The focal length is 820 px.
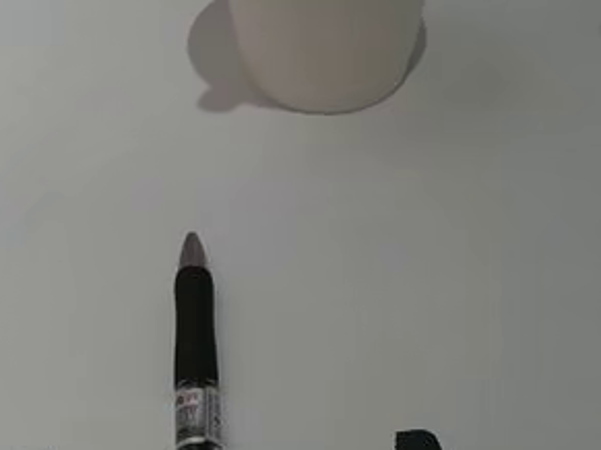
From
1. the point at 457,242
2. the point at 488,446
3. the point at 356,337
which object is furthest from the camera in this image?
the point at 457,242

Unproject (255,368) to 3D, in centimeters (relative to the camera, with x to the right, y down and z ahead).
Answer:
(-1.3, 4.1, 23.3)

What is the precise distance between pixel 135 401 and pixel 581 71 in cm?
20.7

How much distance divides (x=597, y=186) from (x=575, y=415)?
0.281 feet

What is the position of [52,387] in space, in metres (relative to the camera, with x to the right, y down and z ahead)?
(-0.071, 0.046, 0.227)

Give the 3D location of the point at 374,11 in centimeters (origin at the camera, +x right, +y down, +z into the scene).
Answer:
(2.3, -6.9, 26.5)

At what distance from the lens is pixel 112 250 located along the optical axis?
10.17 inches

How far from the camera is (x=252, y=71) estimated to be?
0.304m

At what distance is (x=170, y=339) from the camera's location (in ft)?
0.785

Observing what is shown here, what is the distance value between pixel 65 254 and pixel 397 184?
11.3 cm

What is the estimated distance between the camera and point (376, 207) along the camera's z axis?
27.3cm

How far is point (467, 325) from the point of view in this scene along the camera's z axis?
0.801 ft

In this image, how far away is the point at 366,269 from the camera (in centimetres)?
25.7

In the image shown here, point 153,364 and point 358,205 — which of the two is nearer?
point 153,364

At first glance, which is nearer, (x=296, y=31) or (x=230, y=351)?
(x=230, y=351)

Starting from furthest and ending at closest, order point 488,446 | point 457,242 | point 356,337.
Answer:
point 457,242 > point 356,337 > point 488,446

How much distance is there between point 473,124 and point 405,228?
0.182 ft

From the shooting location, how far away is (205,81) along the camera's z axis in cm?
31.4

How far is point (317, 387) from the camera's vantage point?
23.0cm

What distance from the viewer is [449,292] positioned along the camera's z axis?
251 millimetres

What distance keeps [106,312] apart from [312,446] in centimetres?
7.4

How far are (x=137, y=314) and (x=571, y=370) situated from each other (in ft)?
0.406

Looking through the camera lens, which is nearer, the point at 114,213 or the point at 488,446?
the point at 488,446
